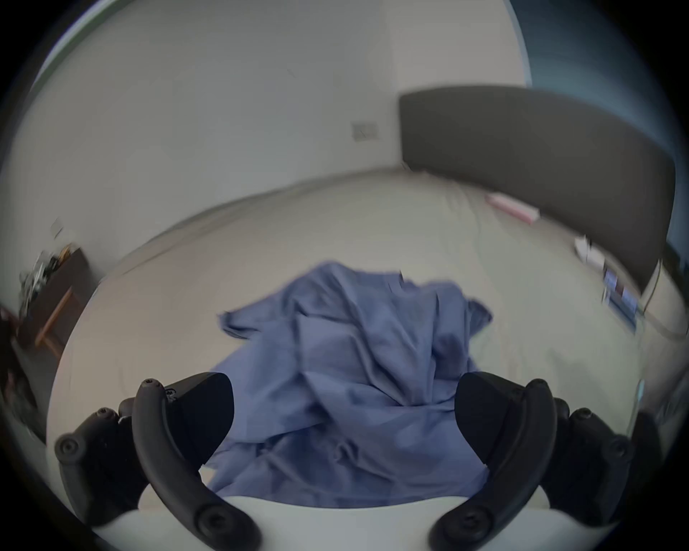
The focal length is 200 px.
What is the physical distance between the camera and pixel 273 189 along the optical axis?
1018mm

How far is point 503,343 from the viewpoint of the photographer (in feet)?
0.743

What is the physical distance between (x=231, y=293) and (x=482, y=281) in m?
0.488

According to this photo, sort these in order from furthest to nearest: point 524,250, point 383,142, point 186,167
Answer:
1. point 383,142
2. point 186,167
3. point 524,250

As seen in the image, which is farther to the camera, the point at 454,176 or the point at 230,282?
the point at 454,176

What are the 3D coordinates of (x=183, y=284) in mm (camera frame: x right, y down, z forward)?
(-411, 21, 413)

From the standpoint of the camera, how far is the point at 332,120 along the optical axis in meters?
0.923

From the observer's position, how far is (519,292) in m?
0.291

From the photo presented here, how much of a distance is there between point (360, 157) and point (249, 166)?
0.653m

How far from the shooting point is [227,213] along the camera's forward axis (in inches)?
31.56

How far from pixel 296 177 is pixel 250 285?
2.863 ft

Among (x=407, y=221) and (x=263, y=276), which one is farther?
(x=407, y=221)

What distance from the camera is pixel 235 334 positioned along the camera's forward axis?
11.18 inches

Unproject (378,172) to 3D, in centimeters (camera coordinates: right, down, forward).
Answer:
(19.6, -61.6, 109.3)

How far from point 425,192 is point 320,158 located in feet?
2.094

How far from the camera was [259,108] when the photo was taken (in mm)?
741

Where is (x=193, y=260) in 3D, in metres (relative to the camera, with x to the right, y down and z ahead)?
(-0.456, -0.049, 0.507)

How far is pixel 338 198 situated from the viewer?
738 millimetres

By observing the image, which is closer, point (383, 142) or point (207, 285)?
point (207, 285)

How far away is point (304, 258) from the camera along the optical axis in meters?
0.439

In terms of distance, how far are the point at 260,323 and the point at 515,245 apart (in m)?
0.603

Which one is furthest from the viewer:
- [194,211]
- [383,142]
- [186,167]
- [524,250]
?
[383,142]

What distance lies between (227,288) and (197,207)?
2.777ft
